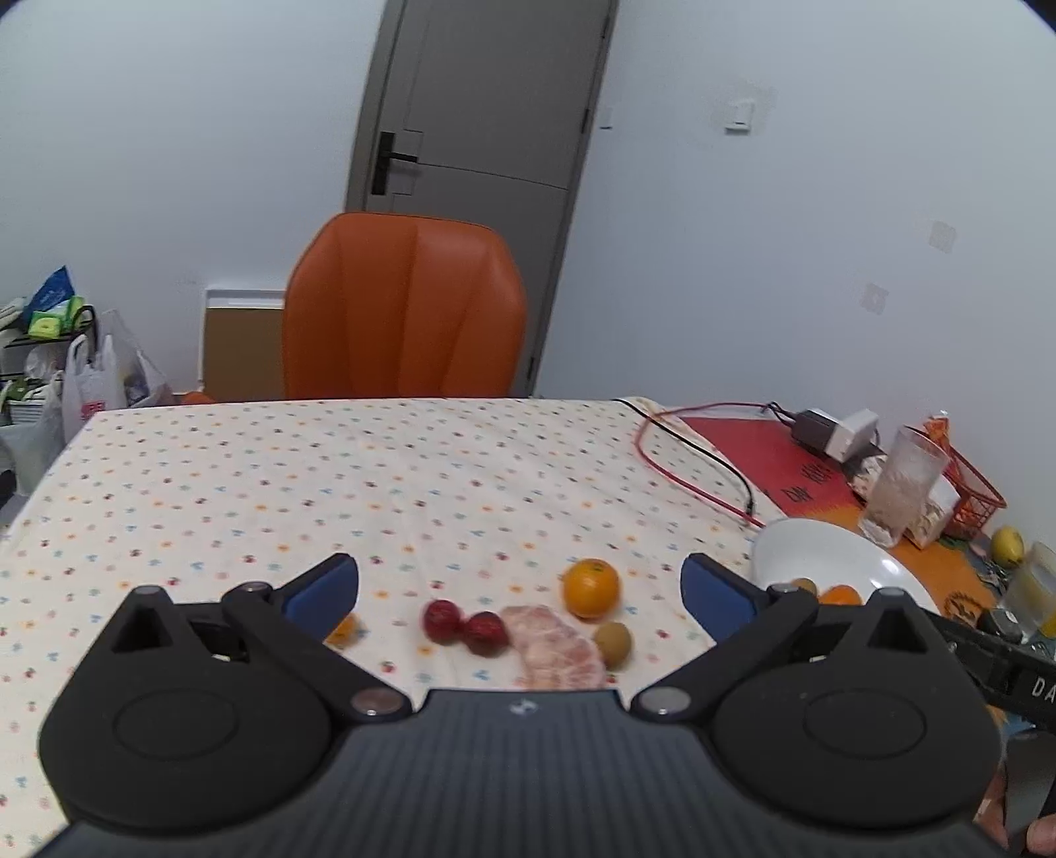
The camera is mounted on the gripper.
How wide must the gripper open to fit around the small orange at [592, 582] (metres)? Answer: 0.037 metres
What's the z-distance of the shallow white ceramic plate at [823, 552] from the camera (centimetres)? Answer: 38.2 centimetres
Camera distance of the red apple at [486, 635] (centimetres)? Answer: 26.4 centimetres
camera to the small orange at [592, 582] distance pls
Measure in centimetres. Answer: 30.0 centimetres
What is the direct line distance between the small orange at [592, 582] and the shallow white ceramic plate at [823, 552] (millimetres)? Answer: 247 millimetres
